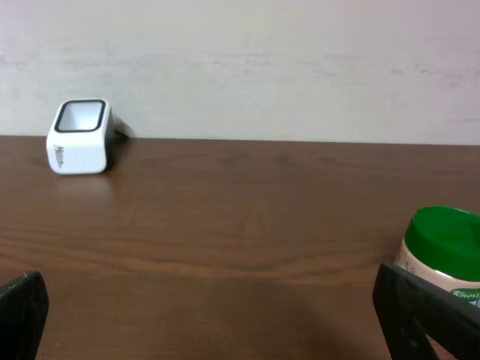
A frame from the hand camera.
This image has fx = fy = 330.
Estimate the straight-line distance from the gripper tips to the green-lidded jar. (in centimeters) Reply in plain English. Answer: 23.2 centimeters in a straight line.
